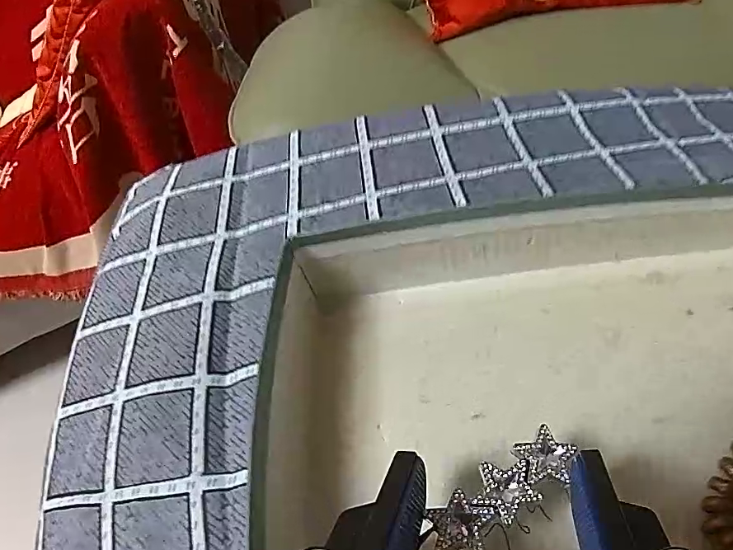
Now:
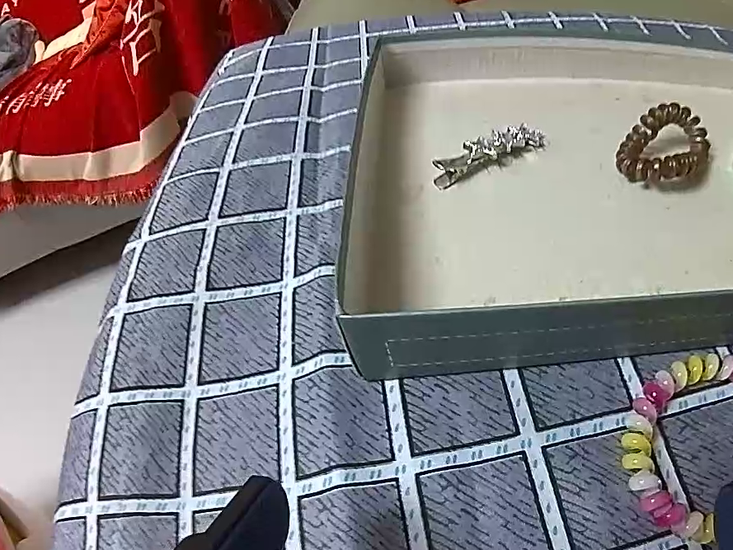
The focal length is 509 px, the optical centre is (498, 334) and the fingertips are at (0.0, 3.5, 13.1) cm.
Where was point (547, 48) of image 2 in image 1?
[568, 223]
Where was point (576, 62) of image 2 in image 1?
[619, 234]
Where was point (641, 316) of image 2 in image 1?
out of view
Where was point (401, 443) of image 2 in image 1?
out of view
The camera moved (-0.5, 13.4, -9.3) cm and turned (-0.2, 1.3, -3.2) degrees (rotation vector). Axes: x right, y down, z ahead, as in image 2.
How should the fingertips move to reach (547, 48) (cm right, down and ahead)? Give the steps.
Same point in image 1: (568, 223)
Lens distortion: too large to triangulate
Depth ≈ 27.1 cm
Right of the camera ≈ 2.9 cm
Down from the camera ≈ -17.2 cm
Offset = (right, down, depth) − fingertips = (2.9, -17.2, 27.1) − (0.0, 3.5, 13.1) = (2.9, -20.7, 14.0) cm
Between the fingers? no
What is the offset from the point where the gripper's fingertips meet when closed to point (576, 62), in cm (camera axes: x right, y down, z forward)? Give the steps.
Same point in image 1: (619, 234)
Lens distortion: too large to triangulate
Depth ≈ 27.9 cm
Right of the camera ≈ 4.8 cm
Down from the camera ≈ -16.8 cm
Offset = (right, down, depth) − fingertips = (4.8, -16.8, 27.9) − (0.0, 3.5, 13.1) = (4.8, -20.3, 14.8) cm
Between the fingers? no
